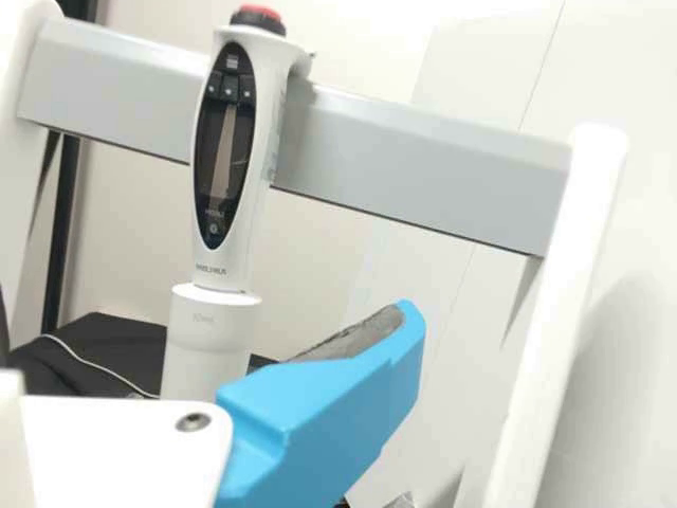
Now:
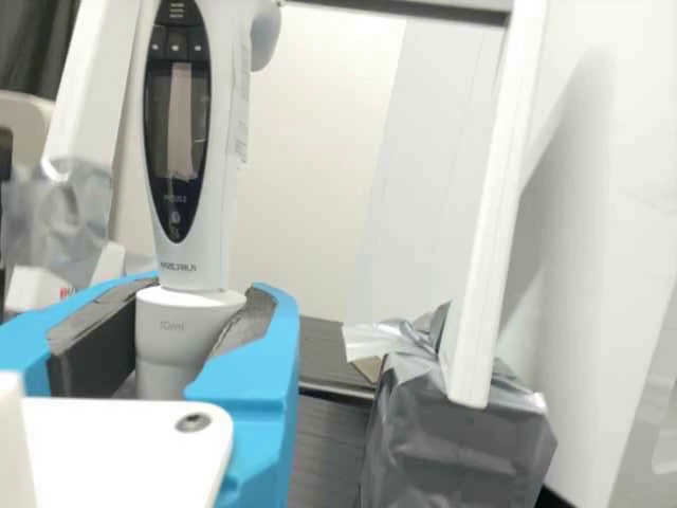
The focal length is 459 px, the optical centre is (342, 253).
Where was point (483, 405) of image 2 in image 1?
out of view
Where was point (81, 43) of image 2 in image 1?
out of view
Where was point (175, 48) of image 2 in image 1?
moved
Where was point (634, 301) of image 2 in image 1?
out of view
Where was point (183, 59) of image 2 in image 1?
moved
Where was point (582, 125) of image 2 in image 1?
[622, 365]
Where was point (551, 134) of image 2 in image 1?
[579, 351]
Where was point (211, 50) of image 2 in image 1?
moved
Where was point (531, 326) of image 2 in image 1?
out of view
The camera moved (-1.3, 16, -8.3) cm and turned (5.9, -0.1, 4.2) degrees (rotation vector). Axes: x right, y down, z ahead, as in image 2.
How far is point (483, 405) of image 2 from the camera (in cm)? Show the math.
Same point in image 1: out of view, so can't triangulate
Depth: about 25.5 cm
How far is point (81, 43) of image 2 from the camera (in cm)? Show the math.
Same point in image 1: out of view, so can't triangulate
Depth: about 30.0 cm
